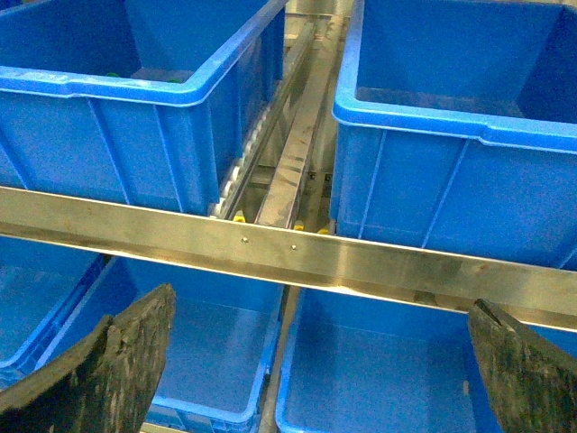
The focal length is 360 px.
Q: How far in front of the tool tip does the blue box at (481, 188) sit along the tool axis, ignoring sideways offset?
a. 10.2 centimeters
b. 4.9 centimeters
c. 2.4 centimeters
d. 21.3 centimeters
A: d
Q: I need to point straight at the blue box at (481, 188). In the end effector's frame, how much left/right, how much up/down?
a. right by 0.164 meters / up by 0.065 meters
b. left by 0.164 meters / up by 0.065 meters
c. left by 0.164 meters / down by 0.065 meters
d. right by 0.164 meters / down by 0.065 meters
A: d
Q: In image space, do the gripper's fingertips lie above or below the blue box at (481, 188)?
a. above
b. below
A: b
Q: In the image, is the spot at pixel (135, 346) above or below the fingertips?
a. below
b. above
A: a
